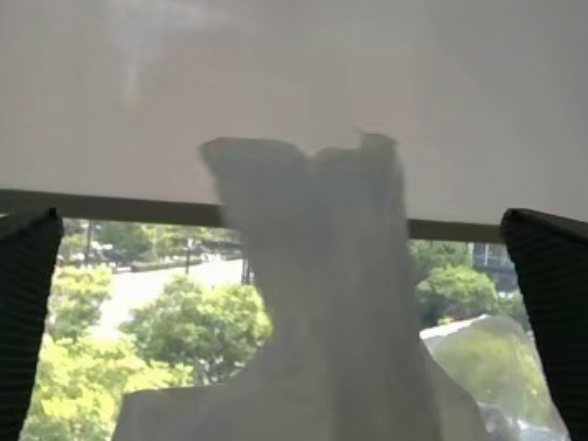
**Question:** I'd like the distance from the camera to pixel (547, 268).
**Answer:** 9.8 cm.

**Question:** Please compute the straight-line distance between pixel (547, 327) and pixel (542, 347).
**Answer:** 0.4 cm.

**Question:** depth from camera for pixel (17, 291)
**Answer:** 8.2 cm.

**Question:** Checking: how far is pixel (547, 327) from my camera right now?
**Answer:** 9.8 cm.

